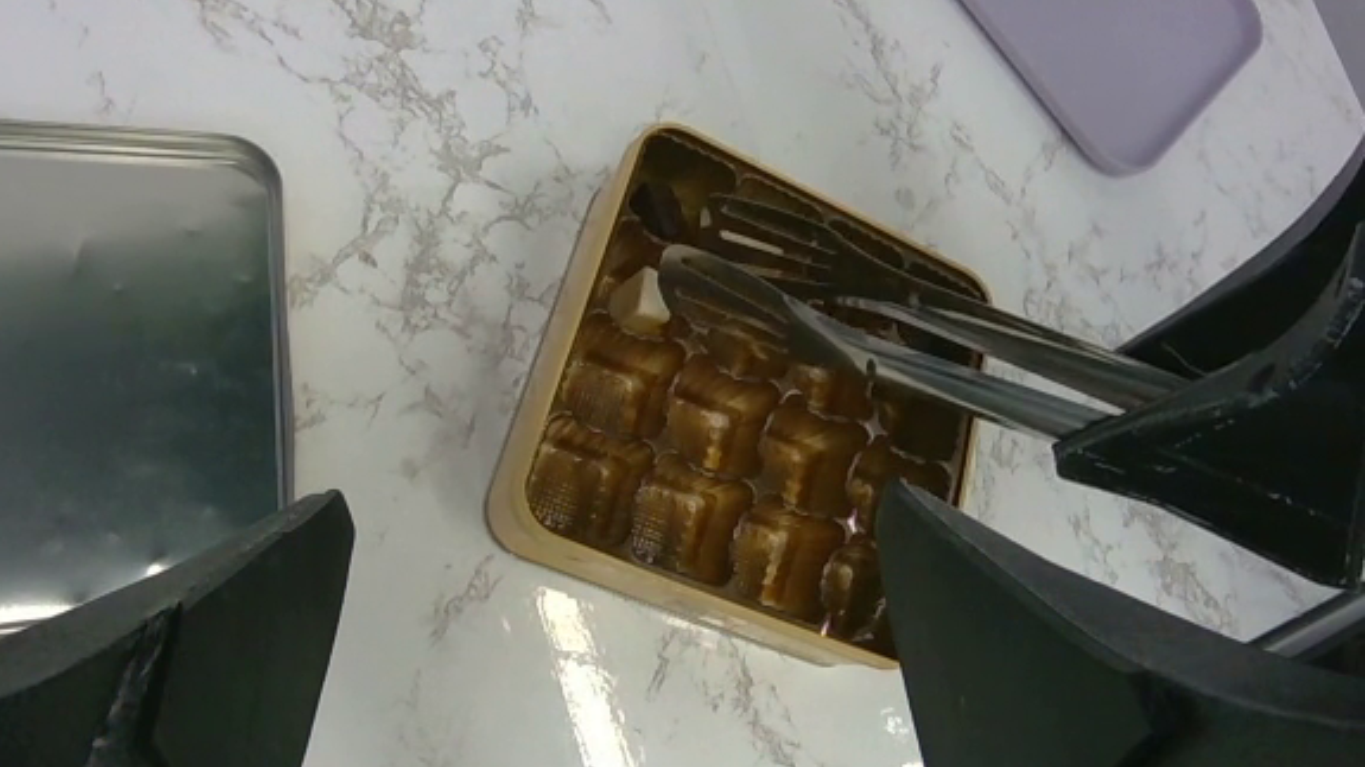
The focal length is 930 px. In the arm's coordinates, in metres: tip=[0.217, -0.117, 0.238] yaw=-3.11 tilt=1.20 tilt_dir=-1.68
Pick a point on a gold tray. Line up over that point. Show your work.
Gold tray: pixel (696, 473)
Spot straight below the gripper: (419, 610)
Error right in the picture ≈ 0.107 m
Error up in the picture ≈ 0.055 m
Picture right, in the arm's axes = (cos(yaw), sin(yaw)) = (cos(-3.11), sin(-3.11)) = (-1.000, -0.032)
Picture up, in the arm's axes = (-sin(yaw), cos(yaw)) = (0.032, -1.000)
Move = error right × picture right + error up × picture up = 0.107 × (-1.000, -0.032) + 0.055 × (0.032, -1.000) = (-0.105, -0.058) m
Target = tip + move = (0.217, -0.117) + (-0.105, -0.058) = (0.112, -0.175) m
Length of the move = √((-0.105)² + (-0.058)²) = 0.120 m
Lined up already (within 0.02 m)? 0.120 ≥ 0.02, so no
